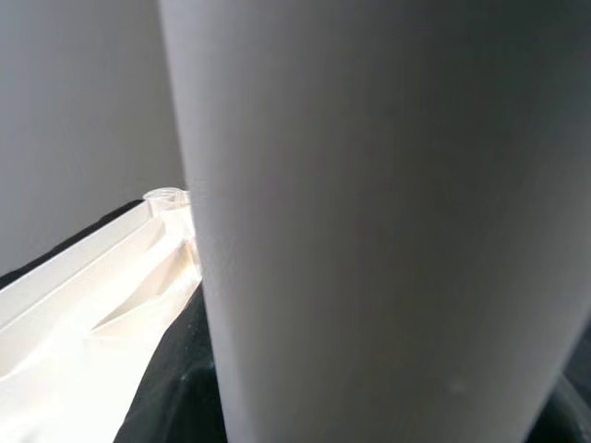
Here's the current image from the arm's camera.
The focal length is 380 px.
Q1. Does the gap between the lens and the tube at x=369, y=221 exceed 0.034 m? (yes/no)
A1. Yes

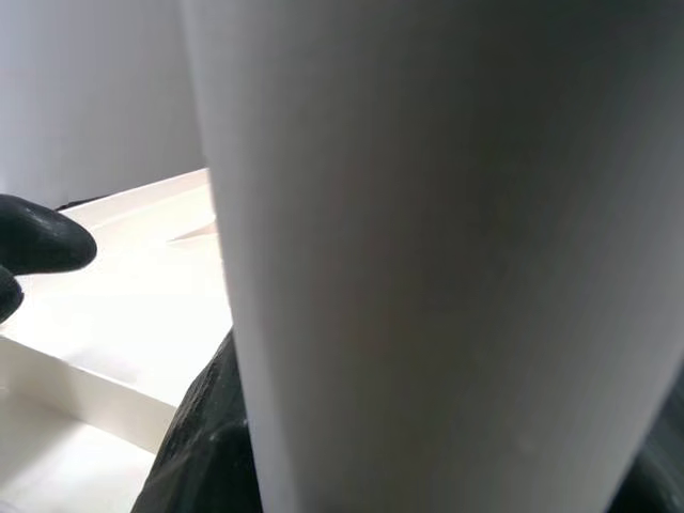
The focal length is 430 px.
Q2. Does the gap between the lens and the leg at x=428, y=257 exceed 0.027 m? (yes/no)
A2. Yes

